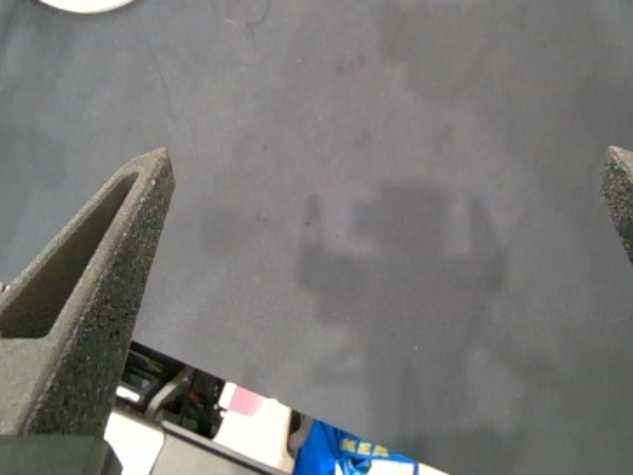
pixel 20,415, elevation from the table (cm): 30.8
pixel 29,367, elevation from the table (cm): 30.3
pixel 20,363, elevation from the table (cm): 30.3
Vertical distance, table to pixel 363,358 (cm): 0.0
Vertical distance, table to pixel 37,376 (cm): 30.4
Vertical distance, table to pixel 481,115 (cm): 0.0
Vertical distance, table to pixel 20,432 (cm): 31.0
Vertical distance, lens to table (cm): 37.1
